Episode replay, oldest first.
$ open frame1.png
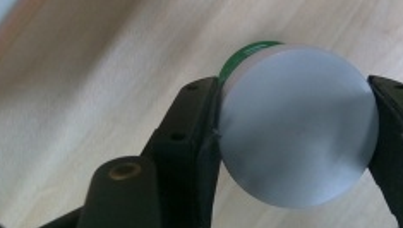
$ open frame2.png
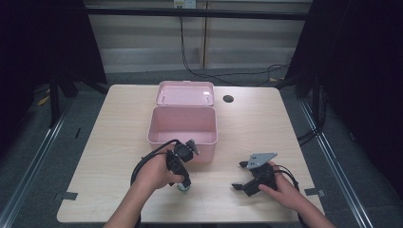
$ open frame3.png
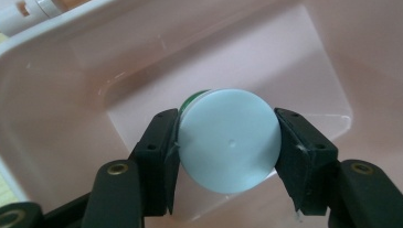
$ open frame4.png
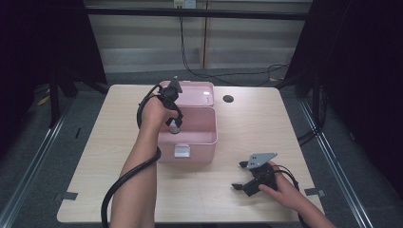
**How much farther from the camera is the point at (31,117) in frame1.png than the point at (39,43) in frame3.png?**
7.6 cm

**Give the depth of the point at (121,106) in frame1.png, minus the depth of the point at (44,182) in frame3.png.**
6.5 cm

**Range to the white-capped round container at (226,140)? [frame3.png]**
9.1 cm

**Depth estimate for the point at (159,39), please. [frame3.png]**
19.6 cm

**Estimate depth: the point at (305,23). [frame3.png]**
22.0 cm

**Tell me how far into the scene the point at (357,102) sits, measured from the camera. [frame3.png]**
22.3 cm

